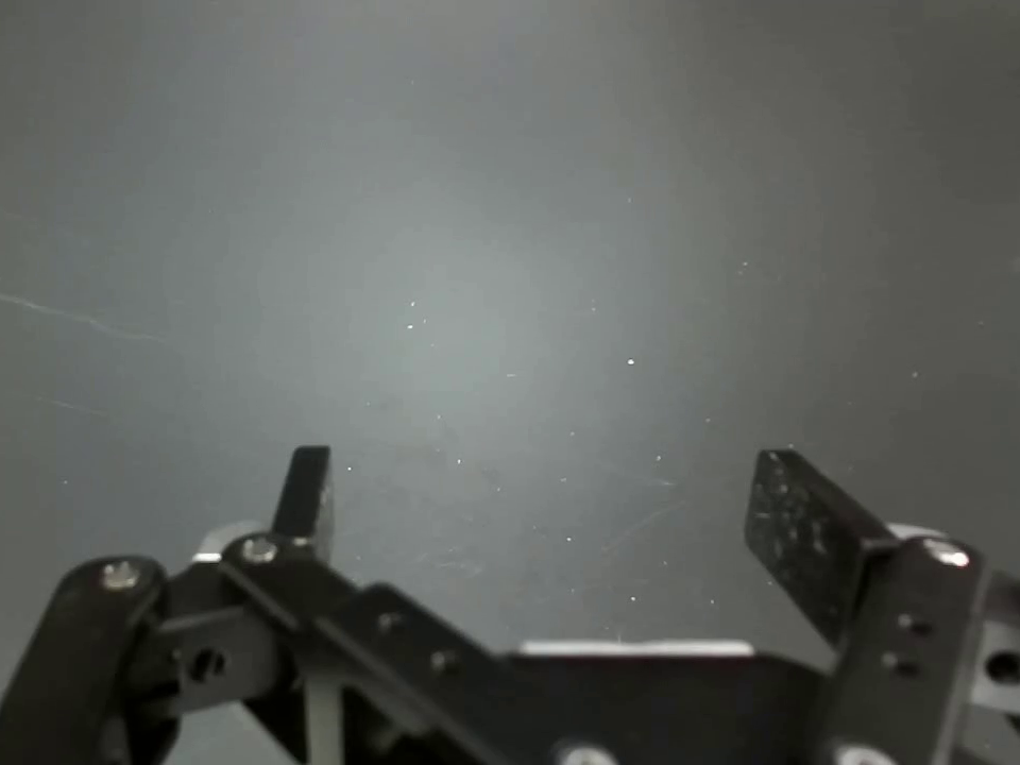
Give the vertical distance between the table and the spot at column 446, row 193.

Its height is 0 inches.

